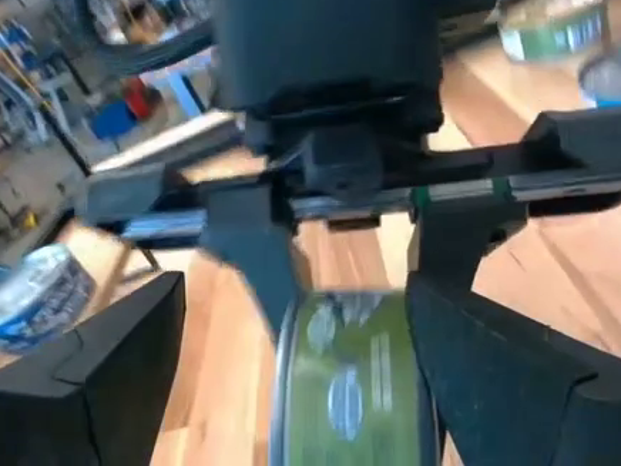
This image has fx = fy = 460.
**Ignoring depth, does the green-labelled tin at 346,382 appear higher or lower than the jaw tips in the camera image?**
lower

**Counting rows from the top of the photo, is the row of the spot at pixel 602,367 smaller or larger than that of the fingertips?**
larger

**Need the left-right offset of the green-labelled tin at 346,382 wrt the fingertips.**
right by 12mm

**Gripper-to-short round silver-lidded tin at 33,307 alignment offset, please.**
left by 168mm and down by 114mm

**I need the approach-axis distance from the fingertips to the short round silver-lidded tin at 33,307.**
about 181mm

